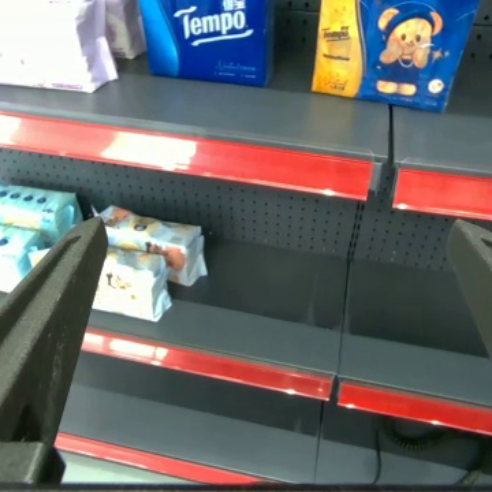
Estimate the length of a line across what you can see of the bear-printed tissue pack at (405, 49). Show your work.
True size: about 15.0 cm
Opposite edges: (318, 40), (460, 55)
Apparent size = sqrt((460 - 318)^2 + (55 - 40)^2) = 143 px
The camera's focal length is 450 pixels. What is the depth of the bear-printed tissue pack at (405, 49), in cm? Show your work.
Distance from the camera = focal length * true size / apparent size = 450 * 15.0 / 143 = 47.2 cm
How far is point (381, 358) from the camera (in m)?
0.720
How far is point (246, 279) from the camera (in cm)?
83.7
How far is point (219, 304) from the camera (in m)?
0.789
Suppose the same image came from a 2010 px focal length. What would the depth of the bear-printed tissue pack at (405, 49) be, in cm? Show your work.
Distance from the camera = focal length * true size / apparent size = 2010 * 15.0 / 143 = 210.8 cm
